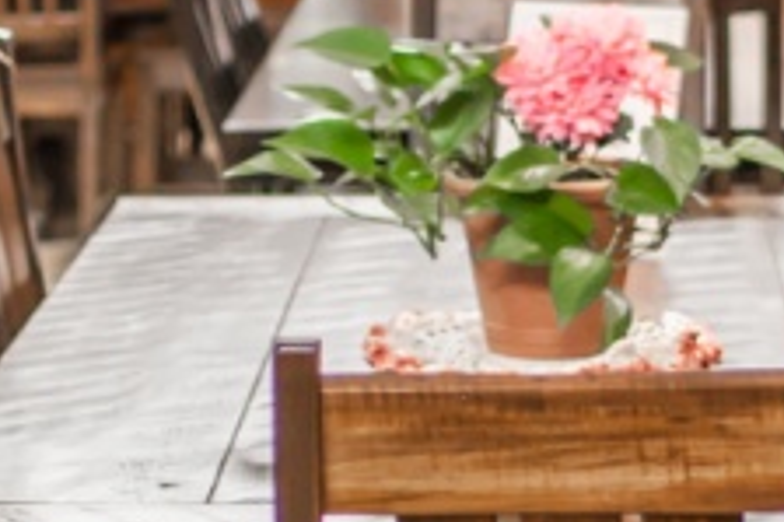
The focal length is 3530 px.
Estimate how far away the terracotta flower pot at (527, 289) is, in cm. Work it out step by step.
Edges: (570, 184), (569, 362)
Actual span ≈ 14.0 cm
Apparent span = √((570 − 569)² + (362 − 184)²) = 178 px
Depth = focal length × actual span / apparent span = 3530 × 14.0 / 178 = 277.6 cm
